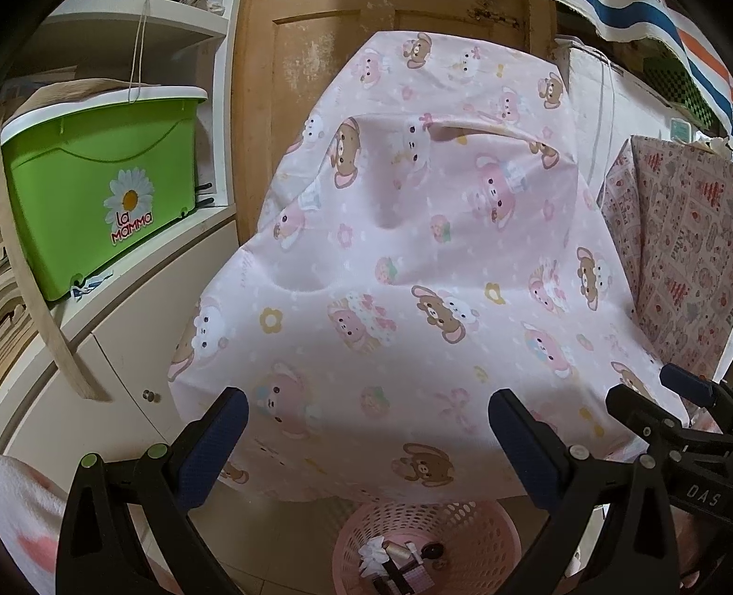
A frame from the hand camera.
Depth check: which is nearer the camera, the point at (546,350) or the point at (378,179)?
point at (546,350)

what depth is the pink-clothed worktop near (416,285) at
Answer in inches. Leave out the unit.
13.4

please estimate depth for the point at (206,279)
Answer in inches. Leave out the unit.
20.7

How far is the pink-clothed worktop near (416,285) away from the point at (206,279)? Answer in inches. Leave out the unit.
16.9

If I'm looking through this camera, how far away is the point at (322,289)? Answer in inches. Leave out the unit.
12.5

If I'm looking through this camera, how far away is the point at (547,241)? Answer in inches. Leave out the unit.
12.4

What's the distance from my viewpoint to the point at (336,178)? Answer in inches. Leave out the unit.
12.0

Report the depth value at the point at (451,185). Answer in inches. Leave out the unit.
11.9

